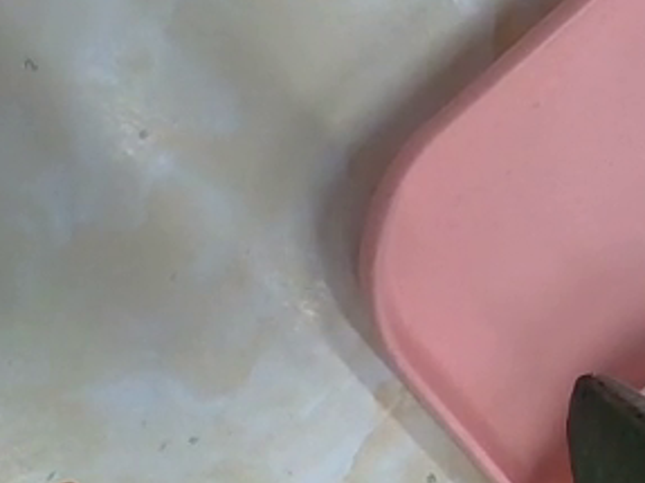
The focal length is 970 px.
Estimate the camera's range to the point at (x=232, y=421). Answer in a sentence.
The camera is 19.7 cm from the point at (x=232, y=421).

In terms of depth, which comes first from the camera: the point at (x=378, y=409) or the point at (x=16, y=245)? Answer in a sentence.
The point at (x=16, y=245) is nearer the lens.

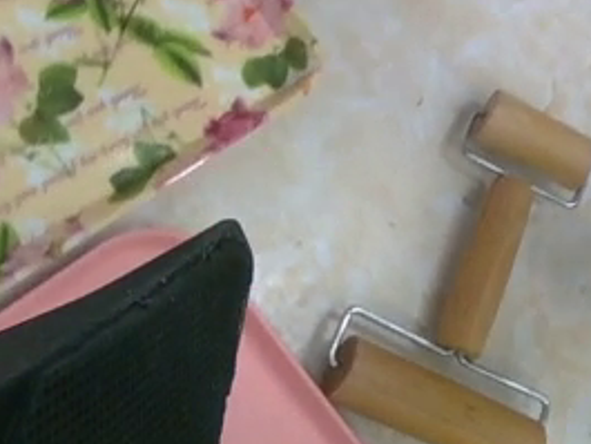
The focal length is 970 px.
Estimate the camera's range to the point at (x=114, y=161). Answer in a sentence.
The camera is 43.4 cm from the point at (x=114, y=161).

